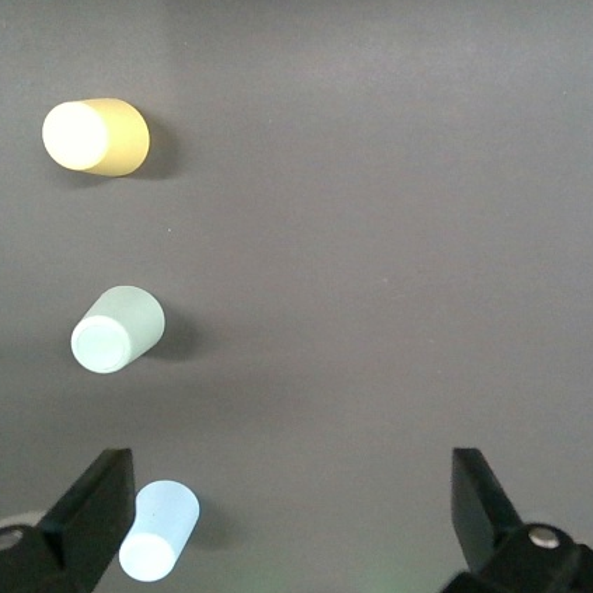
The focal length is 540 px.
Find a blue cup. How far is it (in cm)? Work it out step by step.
Pixel: (159, 530)
Edges: (144, 581), (175, 481)
Size in pixels = sqrt((175 - 144)^2 + (581 - 481)^2) = 105 px
Physical size ≈ 10.7 cm
Distance from the camera = focal length * physical size / size in pixels = 540 * 10.7 / 105 = 55.0 cm
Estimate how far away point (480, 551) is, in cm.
12.3
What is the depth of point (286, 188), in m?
0.56
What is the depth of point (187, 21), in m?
0.52
